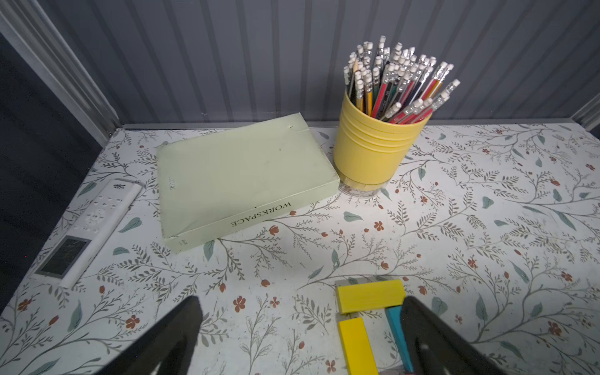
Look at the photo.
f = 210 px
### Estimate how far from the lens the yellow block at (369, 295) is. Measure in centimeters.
around 27.4 cm

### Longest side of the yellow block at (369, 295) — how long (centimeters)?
around 9.2 cm

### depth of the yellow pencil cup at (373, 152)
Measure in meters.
around 0.285 m

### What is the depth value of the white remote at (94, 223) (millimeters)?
around 307 mm

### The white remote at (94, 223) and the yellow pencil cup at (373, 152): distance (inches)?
around 16.3 in

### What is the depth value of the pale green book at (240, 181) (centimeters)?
around 33.4 cm

